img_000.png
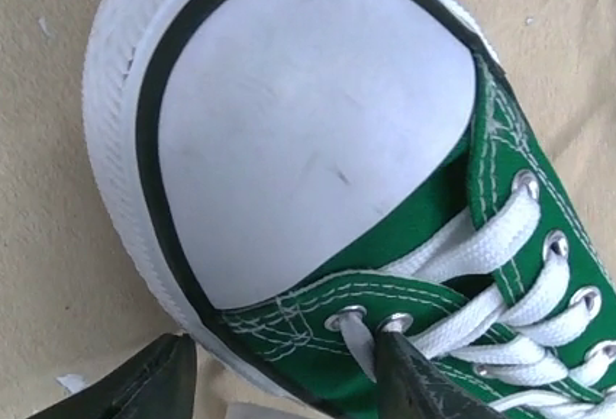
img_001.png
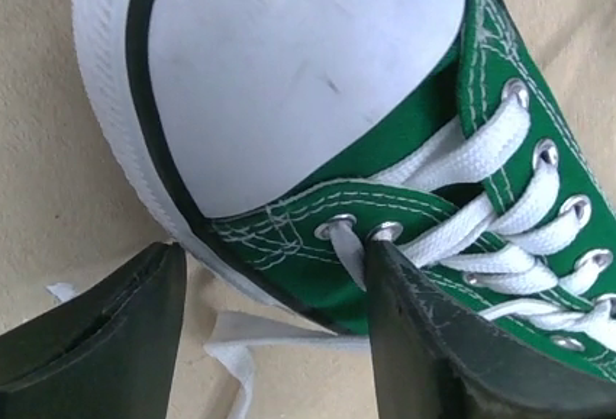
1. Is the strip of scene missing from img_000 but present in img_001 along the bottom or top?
Bottom
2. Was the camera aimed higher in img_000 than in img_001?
Yes
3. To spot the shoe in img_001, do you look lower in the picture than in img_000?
No
